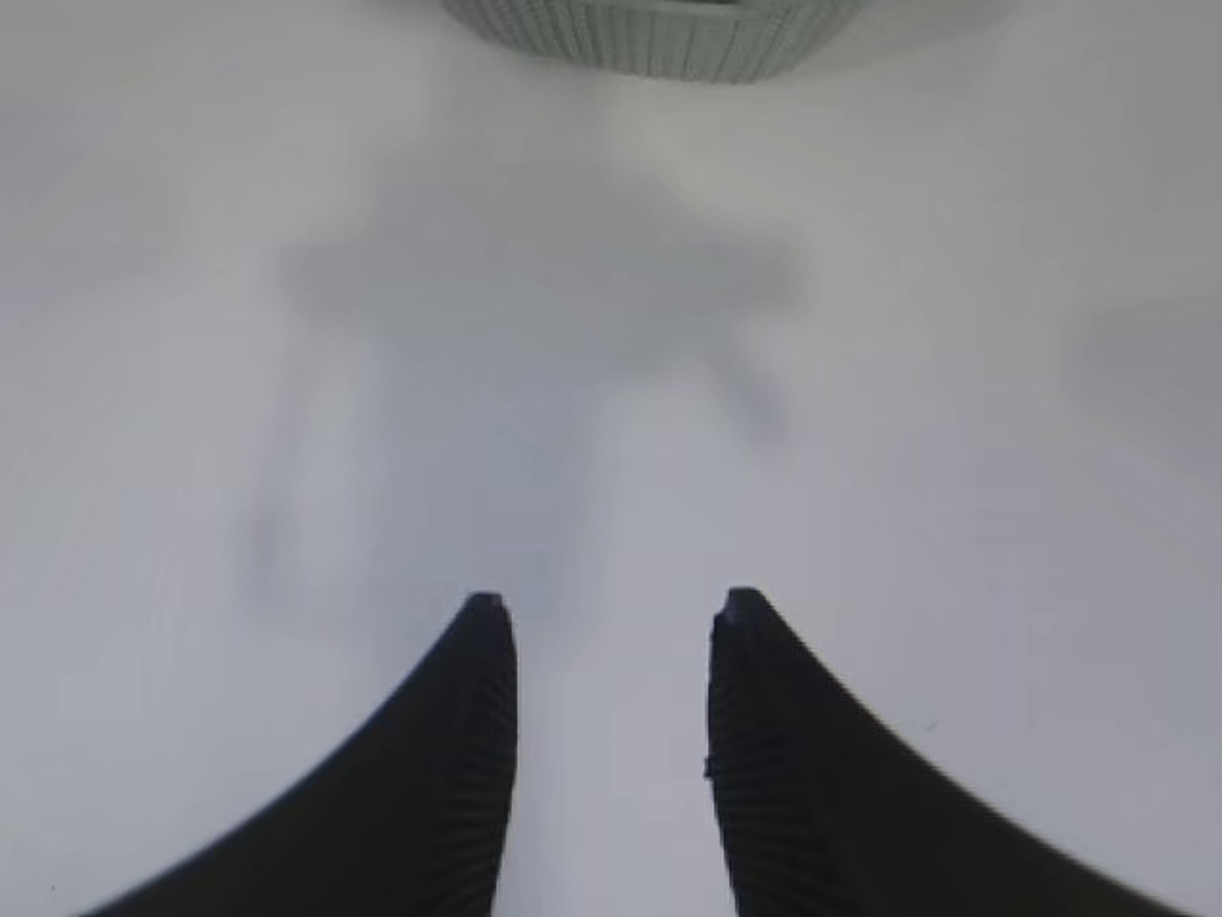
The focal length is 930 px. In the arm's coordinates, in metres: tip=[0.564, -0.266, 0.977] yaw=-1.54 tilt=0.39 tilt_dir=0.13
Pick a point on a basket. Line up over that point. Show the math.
Basket: at (673, 39)
Where the gripper would land: (619, 480)
Error right in the image ≈ 0.016 m
Error up in the image ≈ 0.123 m
Image right, in the arm's axes = (cos(yaw), sin(yaw)) = (cos(-1.54), sin(-1.54)) = (0.031, -1.000)
Image up, in the arm's axes = (-sin(yaw), cos(yaw)) = (1.000, 0.031)
Move = error right × image right + error up × image up = 0.016 × (0.031, -1.000) + 0.123 × (1.000, 0.031) = (0.123, -0.012) m
New position = tip + move = (0.564, -0.266) + (0.123, -0.012) = (0.687, -0.278) m
Length of the move = √(0.123² + (-0.012)²) = 0.124 m
Lined up before moving (within 0.02 m)? 0.124 ≥ 0.02, so no
